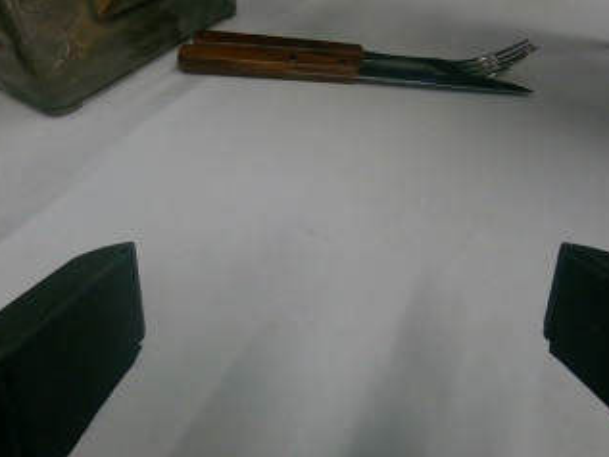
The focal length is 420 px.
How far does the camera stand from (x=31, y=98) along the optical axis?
190 millimetres

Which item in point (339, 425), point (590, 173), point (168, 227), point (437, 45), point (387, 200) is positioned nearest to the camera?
point (339, 425)

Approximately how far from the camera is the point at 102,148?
0.184 meters

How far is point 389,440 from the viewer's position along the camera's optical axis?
0.394 ft

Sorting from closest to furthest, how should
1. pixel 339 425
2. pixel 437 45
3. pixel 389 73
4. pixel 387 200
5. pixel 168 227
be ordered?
pixel 339 425
pixel 168 227
pixel 387 200
pixel 389 73
pixel 437 45

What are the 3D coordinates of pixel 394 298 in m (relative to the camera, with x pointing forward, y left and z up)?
(0.151, -0.033, -0.025)

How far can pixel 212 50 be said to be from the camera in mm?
226

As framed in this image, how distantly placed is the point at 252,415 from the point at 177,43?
0.209 m

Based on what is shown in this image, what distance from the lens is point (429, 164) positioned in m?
0.201

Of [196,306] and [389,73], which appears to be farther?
[389,73]

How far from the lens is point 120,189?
171 millimetres

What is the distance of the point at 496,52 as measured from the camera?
285mm

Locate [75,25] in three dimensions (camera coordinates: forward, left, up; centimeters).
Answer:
(17.9, 9.9, 8.8)

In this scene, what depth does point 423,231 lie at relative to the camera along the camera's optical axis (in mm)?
173

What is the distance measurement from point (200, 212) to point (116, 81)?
10.0 centimetres

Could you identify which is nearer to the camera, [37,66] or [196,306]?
[196,306]

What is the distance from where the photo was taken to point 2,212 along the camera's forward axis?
0.157 metres

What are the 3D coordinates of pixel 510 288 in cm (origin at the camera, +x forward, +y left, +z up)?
(15.9, -7.9, -2.3)

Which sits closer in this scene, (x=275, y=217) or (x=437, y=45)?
(x=275, y=217)

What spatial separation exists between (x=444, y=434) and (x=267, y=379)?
0.055 m

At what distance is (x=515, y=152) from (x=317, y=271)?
5.21 inches

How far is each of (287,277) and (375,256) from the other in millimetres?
36

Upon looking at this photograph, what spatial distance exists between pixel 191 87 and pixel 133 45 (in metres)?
0.034
